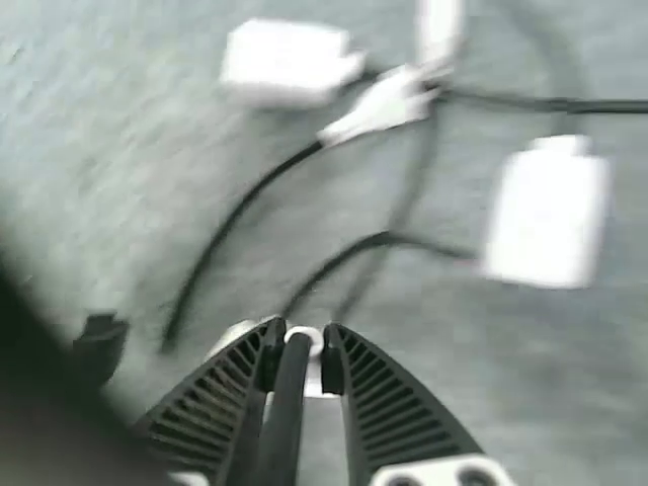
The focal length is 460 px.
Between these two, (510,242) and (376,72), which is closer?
(510,242)

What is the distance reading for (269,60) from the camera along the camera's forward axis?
0.208 metres

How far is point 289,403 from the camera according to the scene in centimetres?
8.9

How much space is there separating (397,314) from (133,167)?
0.154m

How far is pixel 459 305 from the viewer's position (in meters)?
0.189

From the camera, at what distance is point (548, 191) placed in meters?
0.169

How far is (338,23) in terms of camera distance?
0.753 feet

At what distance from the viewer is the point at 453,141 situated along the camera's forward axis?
0.204 meters

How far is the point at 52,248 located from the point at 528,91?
0.802ft

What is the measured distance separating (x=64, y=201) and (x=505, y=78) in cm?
22.8

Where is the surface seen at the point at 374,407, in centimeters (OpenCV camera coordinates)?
(0.8, 3.3, 9.3)

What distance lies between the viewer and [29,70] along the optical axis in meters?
0.267

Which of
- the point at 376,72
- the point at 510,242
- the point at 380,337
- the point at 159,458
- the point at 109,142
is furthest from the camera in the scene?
the point at 109,142

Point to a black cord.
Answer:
(278, 425)

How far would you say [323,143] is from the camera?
215 millimetres

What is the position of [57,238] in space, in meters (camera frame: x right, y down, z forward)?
(-0.144, -0.003, 0.239)

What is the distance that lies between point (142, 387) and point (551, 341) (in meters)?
0.179

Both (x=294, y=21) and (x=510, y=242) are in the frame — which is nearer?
(x=510, y=242)
